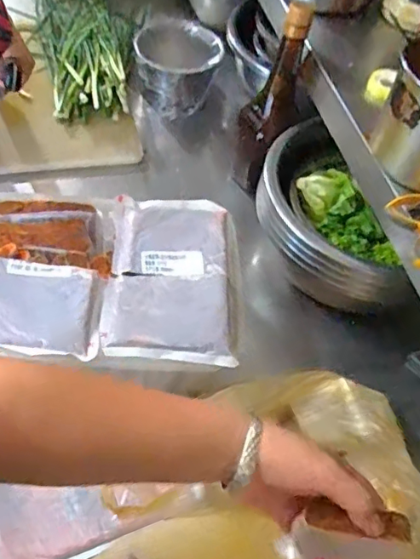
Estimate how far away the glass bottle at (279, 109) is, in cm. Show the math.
Opposite edges: (314, 9), (234, 179)
Real size: about 27.1 cm
Size in the image = sqrt((314 - 234)^2 + (179 - 9)^2) = 188 px
Focal length: about 520 px
Depth = focal length * real size / size in the image = 520 * 27.1 / 188 = 75.0 cm
